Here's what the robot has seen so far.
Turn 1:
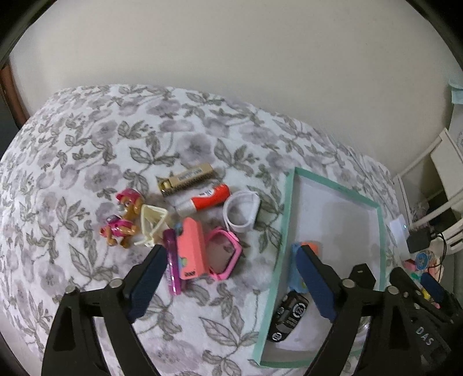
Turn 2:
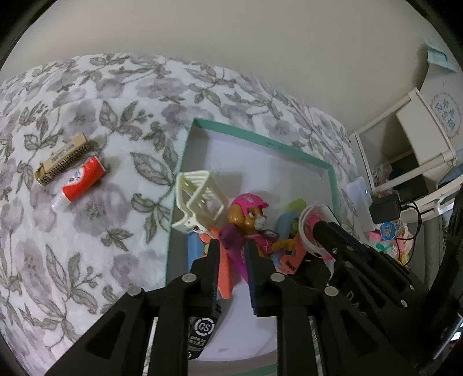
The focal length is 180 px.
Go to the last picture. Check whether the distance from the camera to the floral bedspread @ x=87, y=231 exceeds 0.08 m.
yes

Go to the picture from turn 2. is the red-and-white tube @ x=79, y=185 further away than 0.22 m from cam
no

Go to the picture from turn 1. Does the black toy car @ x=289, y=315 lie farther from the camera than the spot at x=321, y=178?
no

